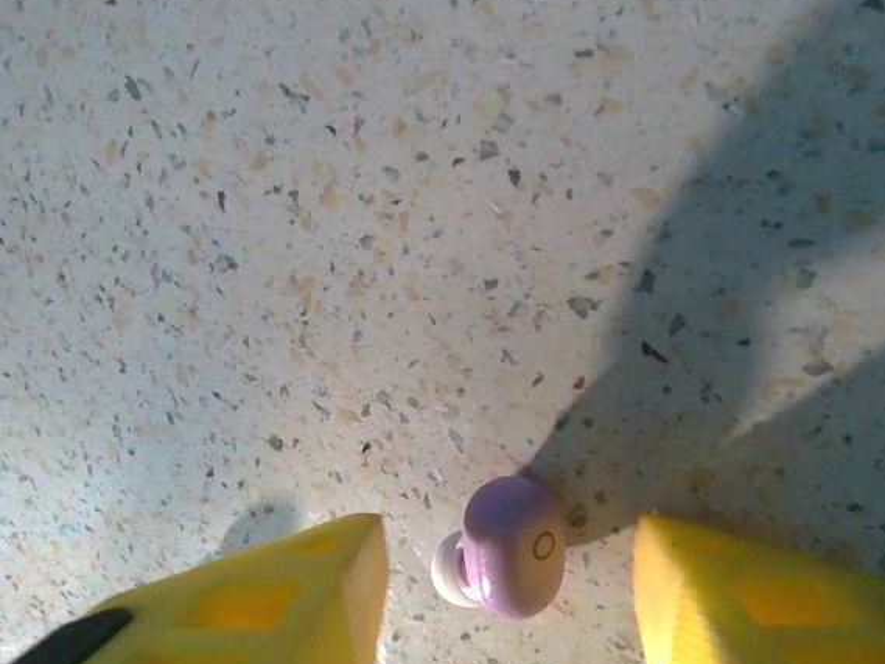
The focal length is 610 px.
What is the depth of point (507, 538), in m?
0.09
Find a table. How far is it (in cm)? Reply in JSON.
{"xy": [389, 174], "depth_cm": 9.7}
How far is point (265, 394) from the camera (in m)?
0.12
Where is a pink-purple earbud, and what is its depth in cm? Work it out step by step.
Position in the image: (515, 543)
Edge pixels: (487, 608), (519, 475)
Span in the image = sqrt((519 - 487)^2 + (608 - 475)^2) = 137 px
Physical span ≈ 2.0 cm
Distance from the camera = focal length * physical span / span in the image = 610 * 2.0 / 137 = 8.9 cm
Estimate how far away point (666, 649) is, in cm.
7.2
